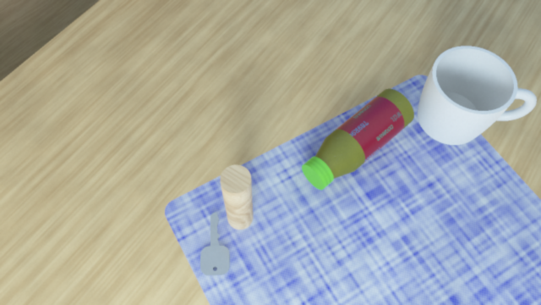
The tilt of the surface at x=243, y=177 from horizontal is 0 deg.
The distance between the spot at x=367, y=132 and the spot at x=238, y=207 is 0.144 m.
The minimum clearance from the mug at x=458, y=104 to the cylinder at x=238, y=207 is 0.196 m.
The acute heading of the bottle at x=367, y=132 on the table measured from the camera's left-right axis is 42 deg.
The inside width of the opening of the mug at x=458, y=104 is 0.072 m.
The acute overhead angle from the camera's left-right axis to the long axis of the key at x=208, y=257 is 87 deg.
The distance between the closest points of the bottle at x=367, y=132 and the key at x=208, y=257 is 0.091 m.
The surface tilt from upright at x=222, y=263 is 90 deg.
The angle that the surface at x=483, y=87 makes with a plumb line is 5 deg.
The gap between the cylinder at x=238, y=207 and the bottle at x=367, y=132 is 0.060 m.
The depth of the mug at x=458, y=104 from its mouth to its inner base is 0.064 m.
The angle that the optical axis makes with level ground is 62 deg.
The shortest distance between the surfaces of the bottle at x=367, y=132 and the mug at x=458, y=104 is 0.012 m.
